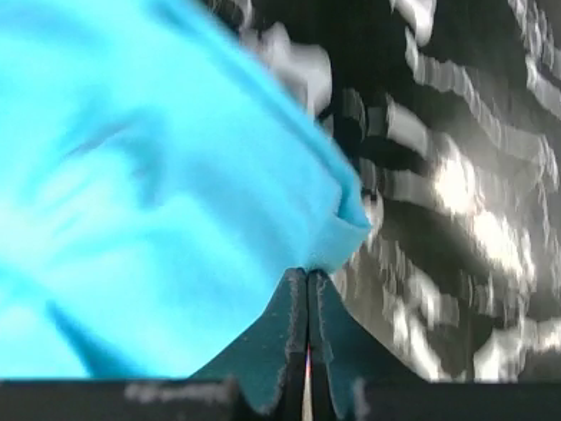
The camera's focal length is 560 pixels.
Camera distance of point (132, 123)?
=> 8.9 in
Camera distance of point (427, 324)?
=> 8.8 in
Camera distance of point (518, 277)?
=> 8.3 in
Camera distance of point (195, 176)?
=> 8.8 in
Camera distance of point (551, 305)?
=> 8.3 in
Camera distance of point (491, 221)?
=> 8.2 in
